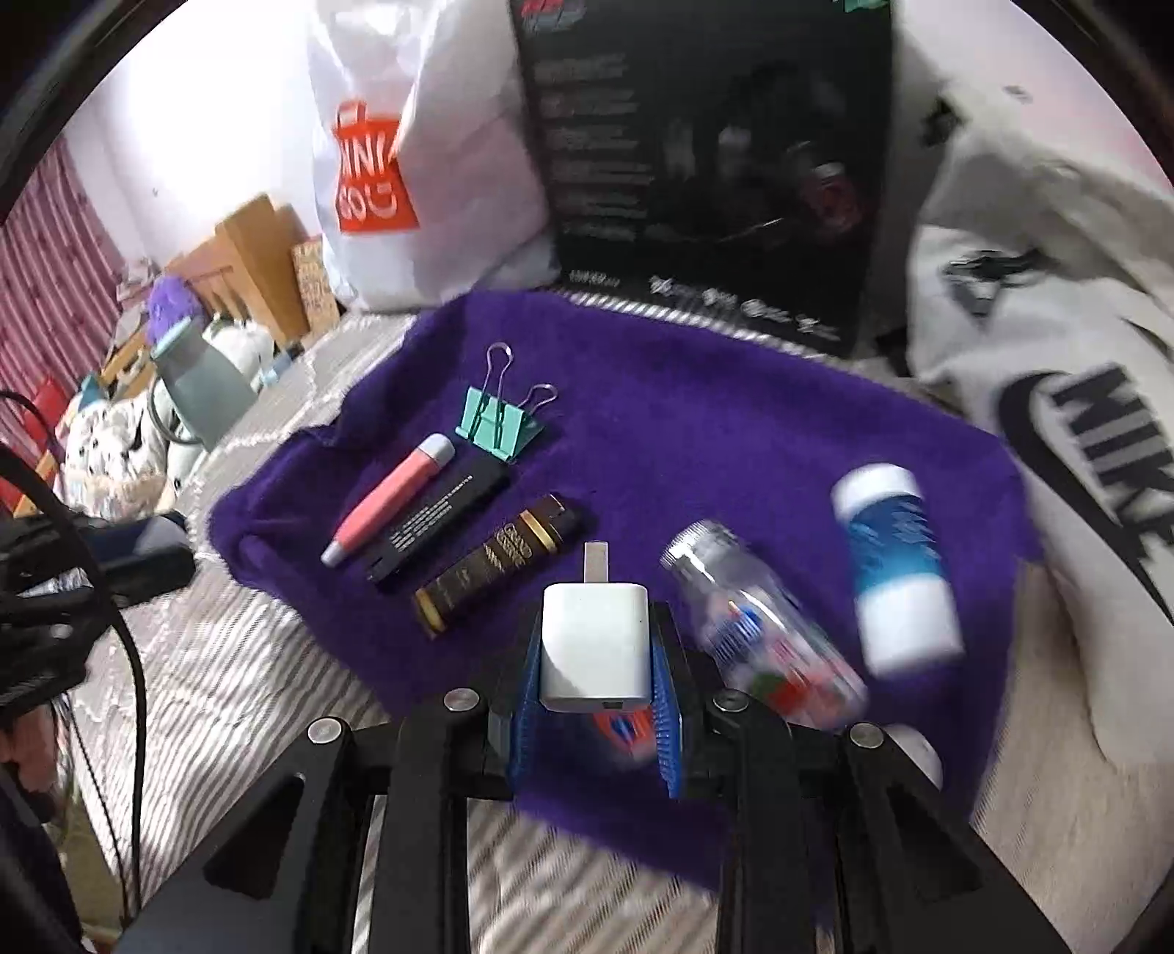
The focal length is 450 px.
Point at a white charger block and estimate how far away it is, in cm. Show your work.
Pixel: (596, 650)
Edge pixels: (542, 647), (650, 647)
Apparent span = 650 - 542 = 108 px
Physical span ≈ 2.6 cm
Distance from the camera = focal length * physical span / apparent span = 450 * 2.6 / 108 = 10.8 cm
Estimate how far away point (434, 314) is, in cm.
25.9
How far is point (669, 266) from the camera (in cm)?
25.7
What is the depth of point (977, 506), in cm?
14.8
